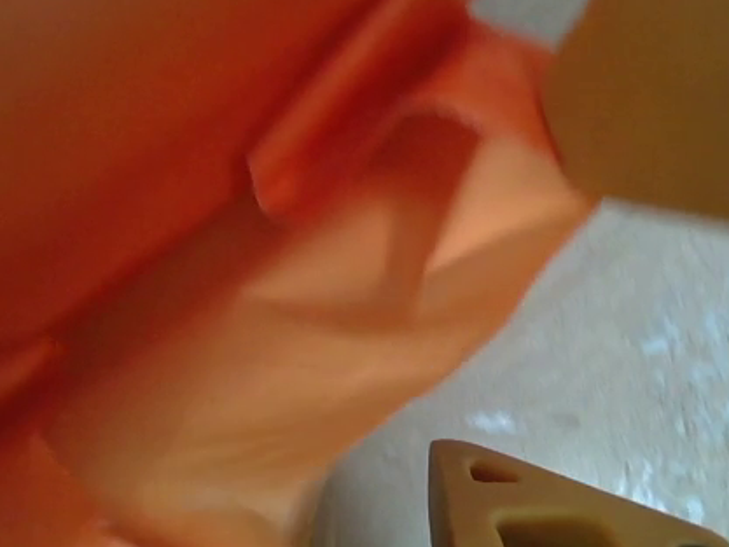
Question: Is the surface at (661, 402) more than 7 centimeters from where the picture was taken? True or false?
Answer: true

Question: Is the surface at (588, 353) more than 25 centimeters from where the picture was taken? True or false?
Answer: false

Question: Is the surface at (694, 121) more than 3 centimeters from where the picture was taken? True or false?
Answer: true

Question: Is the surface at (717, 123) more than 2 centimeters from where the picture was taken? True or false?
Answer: true

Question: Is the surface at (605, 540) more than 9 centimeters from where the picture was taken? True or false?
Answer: false

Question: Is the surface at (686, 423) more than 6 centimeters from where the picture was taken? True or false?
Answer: true

